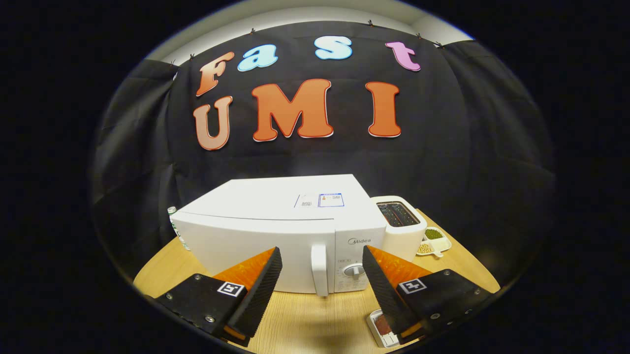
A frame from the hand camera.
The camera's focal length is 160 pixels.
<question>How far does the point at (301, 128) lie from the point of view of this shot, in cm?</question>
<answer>62.2cm.</answer>
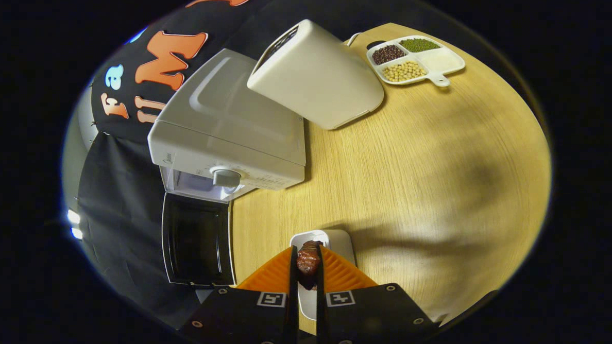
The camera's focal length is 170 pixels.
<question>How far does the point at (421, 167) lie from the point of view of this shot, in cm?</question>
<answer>15.8cm.</answer>
